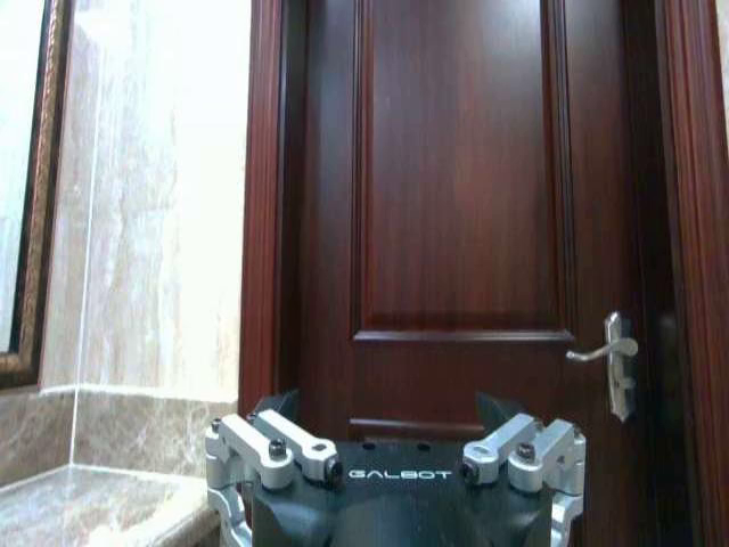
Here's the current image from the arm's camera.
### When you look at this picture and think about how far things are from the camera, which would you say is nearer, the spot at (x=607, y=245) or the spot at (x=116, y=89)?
The spot at (x=607, y=245)

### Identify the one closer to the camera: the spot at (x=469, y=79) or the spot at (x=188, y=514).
The spot at (x=188, y=514)

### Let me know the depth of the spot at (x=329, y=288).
32.2 inches

